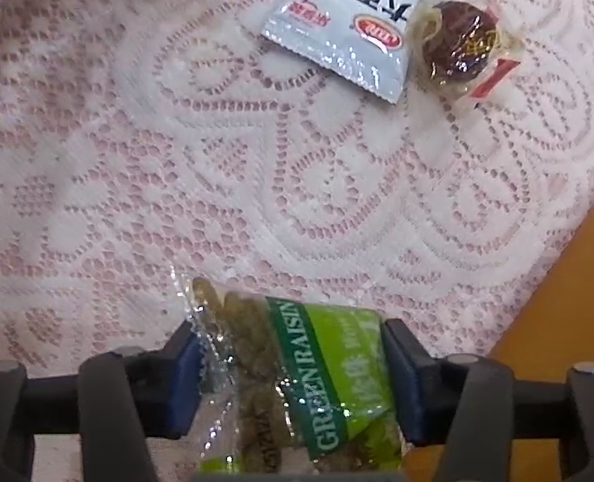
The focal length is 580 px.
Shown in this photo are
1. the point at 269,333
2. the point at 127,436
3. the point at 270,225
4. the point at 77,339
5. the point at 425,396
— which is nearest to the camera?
the point at 127,436

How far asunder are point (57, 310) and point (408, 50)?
179 mm

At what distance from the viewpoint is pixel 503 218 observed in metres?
0.251

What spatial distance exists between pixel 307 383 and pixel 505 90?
0.657 ft

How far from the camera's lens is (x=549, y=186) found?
0.858ft

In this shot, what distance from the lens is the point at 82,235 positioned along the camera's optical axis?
0.205 meters

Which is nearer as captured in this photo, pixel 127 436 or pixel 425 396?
pixel 127 436

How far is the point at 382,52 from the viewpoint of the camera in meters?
0.238

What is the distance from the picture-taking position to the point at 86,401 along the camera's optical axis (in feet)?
0.277

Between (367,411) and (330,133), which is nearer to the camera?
(367,411)

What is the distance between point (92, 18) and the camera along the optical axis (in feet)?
0.724

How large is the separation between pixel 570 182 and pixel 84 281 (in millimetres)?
225

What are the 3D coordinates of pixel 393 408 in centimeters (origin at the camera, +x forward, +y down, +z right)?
(12.1, 3.6, 2.0)

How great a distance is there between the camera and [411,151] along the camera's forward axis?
24.6cm

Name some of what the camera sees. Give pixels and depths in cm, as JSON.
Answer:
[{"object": "green raisin packet", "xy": [307, 383], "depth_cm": 12.5}]

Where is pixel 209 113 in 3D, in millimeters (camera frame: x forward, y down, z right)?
(226, -50, -35)

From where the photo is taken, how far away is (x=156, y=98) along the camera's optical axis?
0.729ft

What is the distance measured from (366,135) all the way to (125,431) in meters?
0.189
